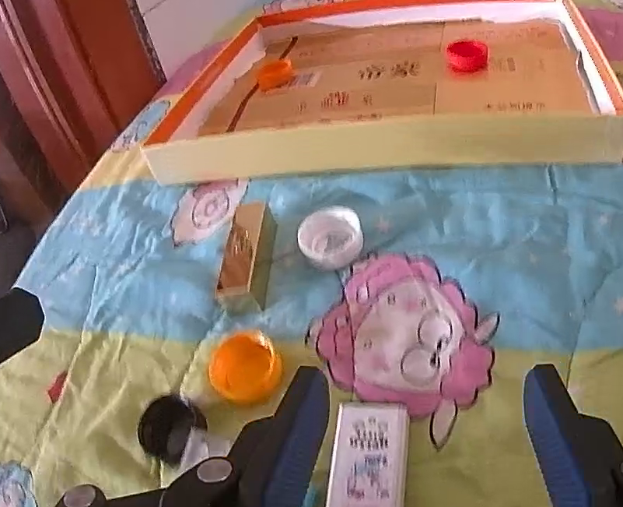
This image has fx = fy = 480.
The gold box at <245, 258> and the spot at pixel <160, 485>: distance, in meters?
0.111
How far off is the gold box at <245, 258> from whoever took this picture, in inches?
8.9
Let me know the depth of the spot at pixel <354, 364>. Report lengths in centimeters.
18.9
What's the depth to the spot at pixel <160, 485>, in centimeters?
17.8
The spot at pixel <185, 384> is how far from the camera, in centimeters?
20.8
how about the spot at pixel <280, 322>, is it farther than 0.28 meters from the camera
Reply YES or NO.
NO
